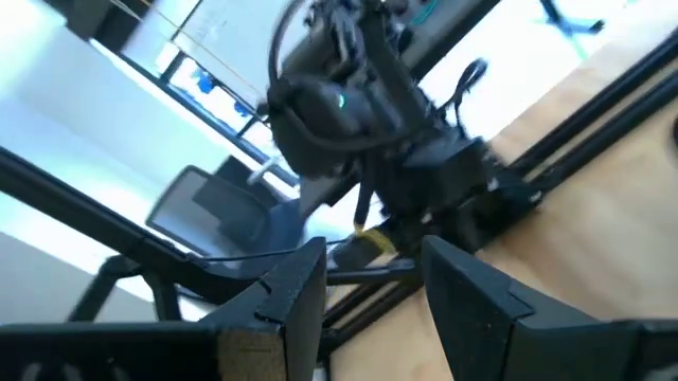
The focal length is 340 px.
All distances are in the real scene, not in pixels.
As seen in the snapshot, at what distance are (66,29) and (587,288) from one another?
3.644m

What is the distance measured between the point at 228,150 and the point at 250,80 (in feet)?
2.471

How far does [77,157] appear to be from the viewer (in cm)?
303.2

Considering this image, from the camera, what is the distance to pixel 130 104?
2988mm

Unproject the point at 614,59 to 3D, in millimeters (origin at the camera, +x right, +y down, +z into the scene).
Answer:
(410, -201, 518)

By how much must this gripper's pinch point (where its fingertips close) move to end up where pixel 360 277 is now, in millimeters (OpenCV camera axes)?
(12, 109, 400)

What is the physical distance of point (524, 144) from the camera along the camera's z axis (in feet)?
1.808

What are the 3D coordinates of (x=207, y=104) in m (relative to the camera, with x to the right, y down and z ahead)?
(-1.279, -0.805, 3.155)

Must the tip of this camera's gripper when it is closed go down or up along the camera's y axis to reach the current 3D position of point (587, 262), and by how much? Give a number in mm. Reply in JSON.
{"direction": "down", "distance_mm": 61}

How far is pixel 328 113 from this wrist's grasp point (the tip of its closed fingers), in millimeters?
144

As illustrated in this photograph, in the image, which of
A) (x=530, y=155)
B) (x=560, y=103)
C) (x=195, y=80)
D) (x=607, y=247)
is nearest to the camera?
(x=607, y=247)

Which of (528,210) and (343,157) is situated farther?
(528,210)

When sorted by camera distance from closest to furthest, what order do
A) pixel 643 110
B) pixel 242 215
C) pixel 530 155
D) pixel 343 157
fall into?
pixel 343 157 < pixel 643 110 < pixel 530 155 < pixel 242 215

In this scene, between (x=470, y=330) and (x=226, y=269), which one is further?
(x=226, y=269)

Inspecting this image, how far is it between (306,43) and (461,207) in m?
0.194

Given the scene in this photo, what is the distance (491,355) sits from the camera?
0.217 feet

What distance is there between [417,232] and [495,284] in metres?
0.221

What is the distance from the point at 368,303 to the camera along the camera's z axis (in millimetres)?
578

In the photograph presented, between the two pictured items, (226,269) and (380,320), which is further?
(380,320)

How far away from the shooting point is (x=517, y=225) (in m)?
0.472

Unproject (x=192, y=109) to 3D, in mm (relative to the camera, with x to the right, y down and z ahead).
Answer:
(-1414, -755, 3148)

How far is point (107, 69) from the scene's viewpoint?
2.845 metres

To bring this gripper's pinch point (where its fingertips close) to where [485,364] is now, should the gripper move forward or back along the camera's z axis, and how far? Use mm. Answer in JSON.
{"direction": "back", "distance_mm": 41}

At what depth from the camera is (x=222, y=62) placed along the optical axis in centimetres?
284.6

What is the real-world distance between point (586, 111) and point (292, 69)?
419mm

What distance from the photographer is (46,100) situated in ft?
9.234

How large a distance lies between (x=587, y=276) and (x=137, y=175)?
3622 mm
